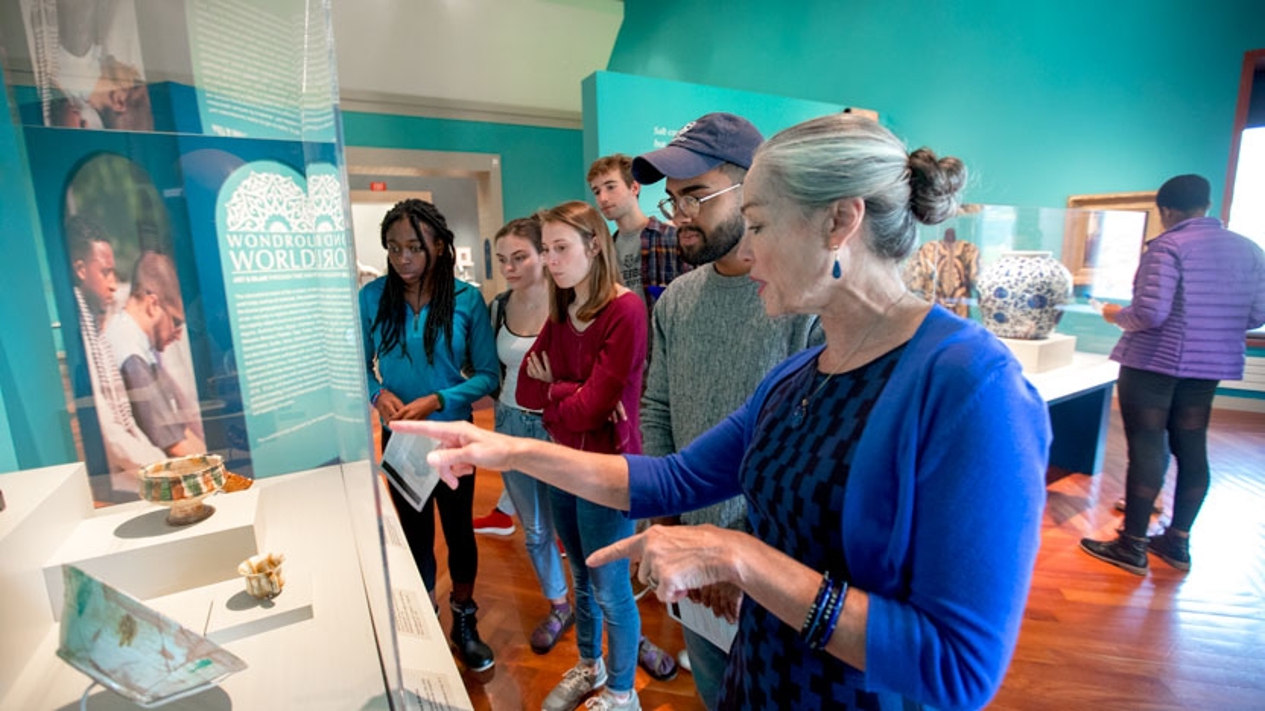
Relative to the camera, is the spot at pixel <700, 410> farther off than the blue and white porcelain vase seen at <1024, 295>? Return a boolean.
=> false
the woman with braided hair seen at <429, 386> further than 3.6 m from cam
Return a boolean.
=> false
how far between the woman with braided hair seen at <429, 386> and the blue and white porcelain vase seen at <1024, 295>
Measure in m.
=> 2.80 m
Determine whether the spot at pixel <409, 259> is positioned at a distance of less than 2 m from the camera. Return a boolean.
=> false
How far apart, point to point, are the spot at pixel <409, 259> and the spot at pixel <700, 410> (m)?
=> 1.18 m
